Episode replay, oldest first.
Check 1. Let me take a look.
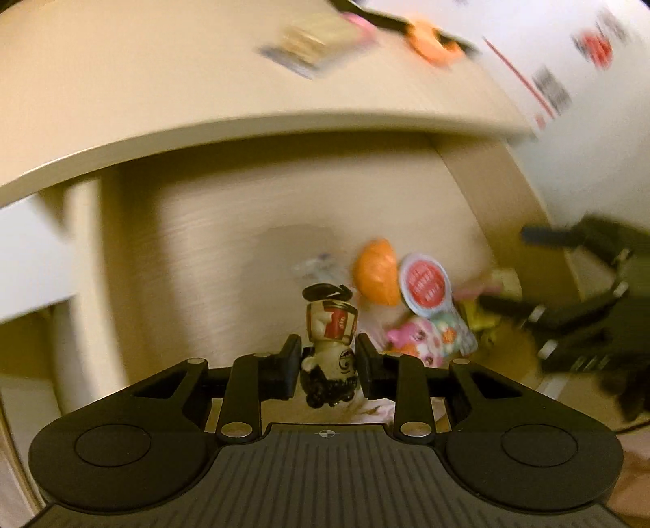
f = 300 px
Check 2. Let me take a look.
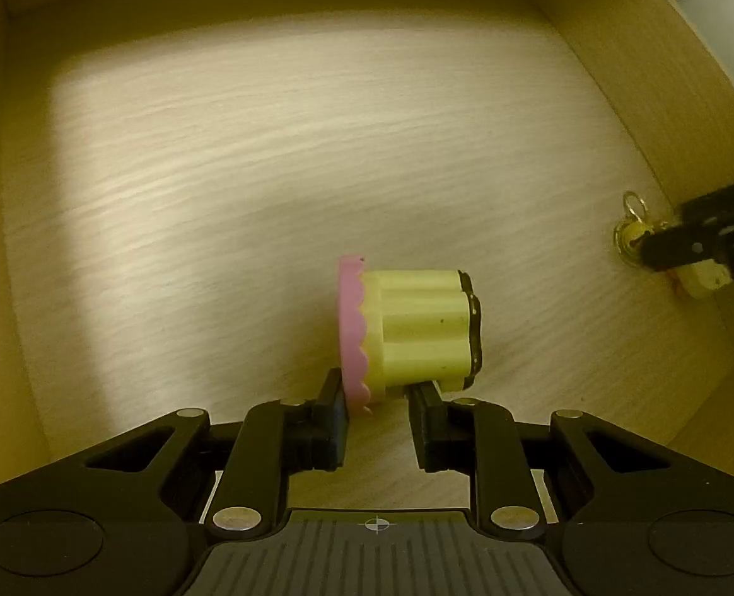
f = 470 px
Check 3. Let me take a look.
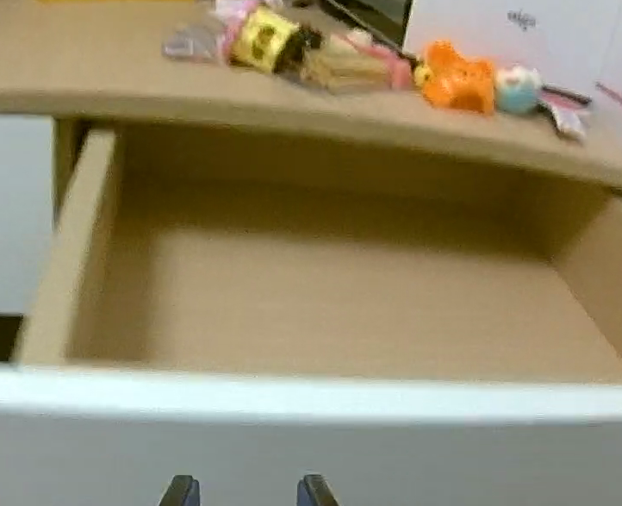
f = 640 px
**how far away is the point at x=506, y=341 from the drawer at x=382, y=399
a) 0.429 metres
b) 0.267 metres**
b) 0.267 metres

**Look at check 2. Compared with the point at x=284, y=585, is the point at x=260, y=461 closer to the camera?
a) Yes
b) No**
b) No

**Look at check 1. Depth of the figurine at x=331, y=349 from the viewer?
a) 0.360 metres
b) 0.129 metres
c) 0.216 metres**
b) 0.129 metres

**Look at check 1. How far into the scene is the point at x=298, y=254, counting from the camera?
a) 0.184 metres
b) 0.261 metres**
b) 0.261 metres

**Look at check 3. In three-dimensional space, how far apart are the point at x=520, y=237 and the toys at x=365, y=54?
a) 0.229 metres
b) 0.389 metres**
a) 0.229 metres

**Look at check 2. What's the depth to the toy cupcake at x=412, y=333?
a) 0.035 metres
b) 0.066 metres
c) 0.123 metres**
c) 0.123 metres

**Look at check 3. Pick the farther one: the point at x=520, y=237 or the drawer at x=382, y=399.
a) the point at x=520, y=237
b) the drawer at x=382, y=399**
a) the point at x=520, y=237

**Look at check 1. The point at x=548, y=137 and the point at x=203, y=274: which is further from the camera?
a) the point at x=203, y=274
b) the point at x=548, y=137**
b) the point at x=548, y=137

